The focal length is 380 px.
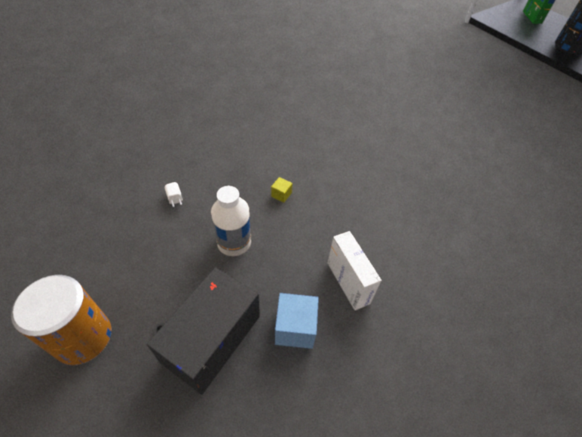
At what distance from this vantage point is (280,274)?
23.33 inches

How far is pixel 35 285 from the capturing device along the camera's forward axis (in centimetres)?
44.5

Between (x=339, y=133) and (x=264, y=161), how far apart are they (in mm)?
176

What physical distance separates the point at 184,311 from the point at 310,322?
0.159 meters

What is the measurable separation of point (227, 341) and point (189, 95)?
595mm

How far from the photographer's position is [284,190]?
66.1 cm

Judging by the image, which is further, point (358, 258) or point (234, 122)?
point (234, 122)

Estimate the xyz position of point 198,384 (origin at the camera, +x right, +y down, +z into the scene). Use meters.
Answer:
(-0.108, 0.194, 0.451)

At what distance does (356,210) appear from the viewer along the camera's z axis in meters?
0.676

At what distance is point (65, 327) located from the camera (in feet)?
1.396

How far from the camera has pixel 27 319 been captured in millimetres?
420

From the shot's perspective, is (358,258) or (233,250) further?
(233,250)

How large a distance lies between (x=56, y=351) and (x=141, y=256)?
181 millimetres

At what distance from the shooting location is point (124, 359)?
50.5 cm

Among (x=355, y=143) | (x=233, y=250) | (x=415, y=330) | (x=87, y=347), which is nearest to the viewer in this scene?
(x=87, y=347)

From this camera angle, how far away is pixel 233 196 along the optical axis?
1.739 ft

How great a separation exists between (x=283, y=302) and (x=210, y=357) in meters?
0.116

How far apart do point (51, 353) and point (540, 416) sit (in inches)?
24.03

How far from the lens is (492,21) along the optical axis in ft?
3.635

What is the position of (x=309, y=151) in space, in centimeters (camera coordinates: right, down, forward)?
(3.7, -13.4, 76.5)

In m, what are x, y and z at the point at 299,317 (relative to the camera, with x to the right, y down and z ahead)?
(0.011, 0.128, 0.497)

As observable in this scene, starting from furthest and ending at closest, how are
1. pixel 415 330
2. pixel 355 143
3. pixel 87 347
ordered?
pixel 355 143 > pixel 415 330 > pixel 87 347

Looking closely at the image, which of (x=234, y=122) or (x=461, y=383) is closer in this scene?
(x=461, y=383)
